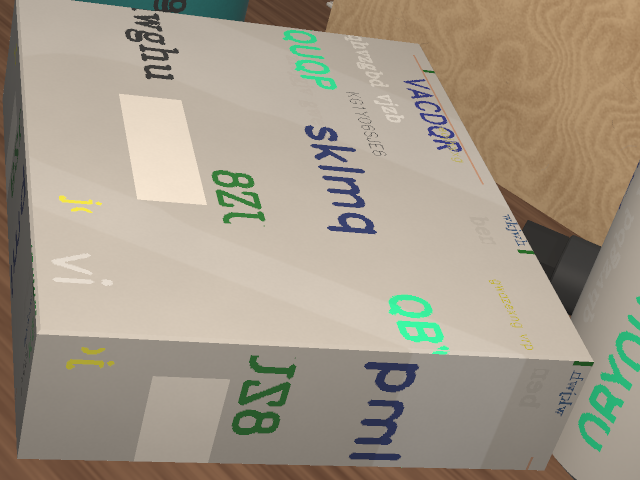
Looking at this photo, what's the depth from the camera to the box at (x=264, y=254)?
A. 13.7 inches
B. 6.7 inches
A
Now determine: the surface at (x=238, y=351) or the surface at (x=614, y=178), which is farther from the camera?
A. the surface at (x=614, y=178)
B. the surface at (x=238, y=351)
A
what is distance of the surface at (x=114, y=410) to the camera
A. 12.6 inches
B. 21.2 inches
A
